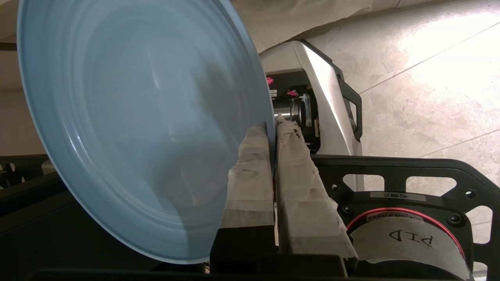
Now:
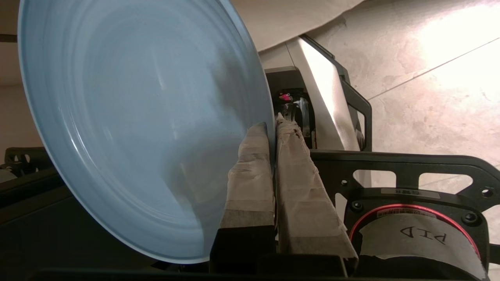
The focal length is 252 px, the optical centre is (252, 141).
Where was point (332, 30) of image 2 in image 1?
[328, 38]
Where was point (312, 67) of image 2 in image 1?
[315, 69]
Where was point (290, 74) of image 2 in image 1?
[298, 74]
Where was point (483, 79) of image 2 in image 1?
[445, 76]
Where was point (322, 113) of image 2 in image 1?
[324, 106]
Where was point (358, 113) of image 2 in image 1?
[350, 103]
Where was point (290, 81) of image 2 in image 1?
[295, 79]
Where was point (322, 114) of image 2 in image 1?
[324, 107]
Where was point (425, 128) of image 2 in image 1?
[403, 116]
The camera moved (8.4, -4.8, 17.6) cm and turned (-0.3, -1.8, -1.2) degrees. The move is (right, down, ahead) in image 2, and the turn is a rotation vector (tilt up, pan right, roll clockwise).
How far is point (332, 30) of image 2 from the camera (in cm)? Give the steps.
In image 1: (328, 38)
Lens distortion: small
Without the rotation = (328, 38) rotated by (0.3, 1.8, 1.2) degrees = (339, 37)
Parallax in x = 339 - 332 = 7 px, too small to triangulate
Estimated depth ~ 78.8 cm
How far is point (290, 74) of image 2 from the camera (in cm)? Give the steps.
In image 1: (298, 74)
Lens distortion: small
Without the rotation = (298, 74) rotated by (0.3, 1.8, 1.2) degrees = (308, 73)
Parallax in x = 308 - 290 = 18 px
Pixels from centre = 308 - 252 = 56 px
Depth = (focal length * move right - pixels from centre * move ahead) / parallax = (252 * 8.4 - 56 * 17.6) / 18 = (2116.8 - 985.6) / 18 = 1131.2 / 18 = 62.8 cm
